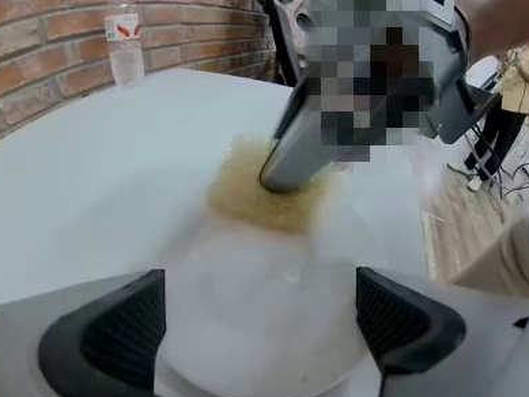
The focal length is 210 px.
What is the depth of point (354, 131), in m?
0.119
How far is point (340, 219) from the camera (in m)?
0.155
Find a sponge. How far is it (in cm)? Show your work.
Pixel: (235, 195)
Edges: (222, 166), (318, 212)
Size in the image = √((318 − 222)² + (212 − 166)²) = 106 px
Physical size ≈ 8.0 cm
Depth = focal length × physical size ÷ size in the image = 210 × 8.0 ÷ 106 = 15.8 cm
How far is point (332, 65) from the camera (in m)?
0.120
